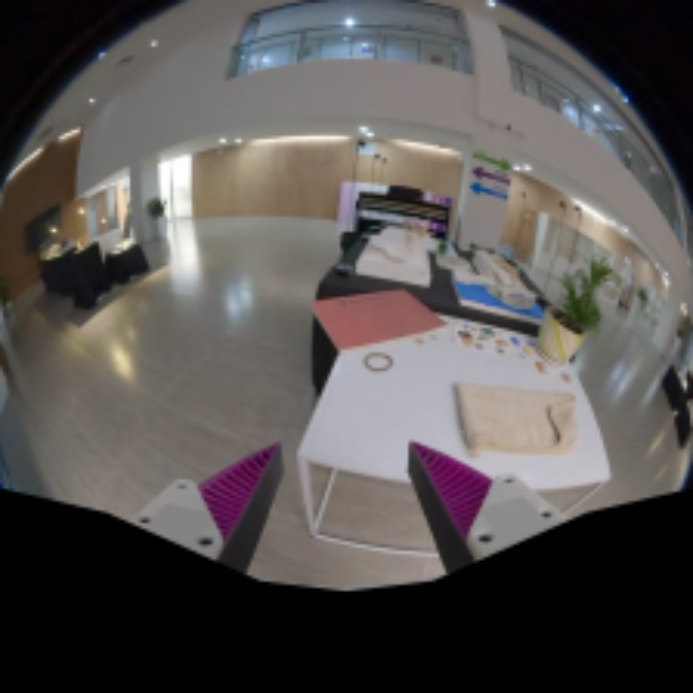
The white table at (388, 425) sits 52.0 centimeters from the camera.
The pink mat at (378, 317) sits 83.2 centimeters from the camera.
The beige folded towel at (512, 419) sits 51.6 centimeters from the camera.
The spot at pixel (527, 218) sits 451.8 centimeters from the camera.
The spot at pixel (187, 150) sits 413.4 centimeters from the camera.
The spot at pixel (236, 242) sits 408.6 centimeters from the camera.
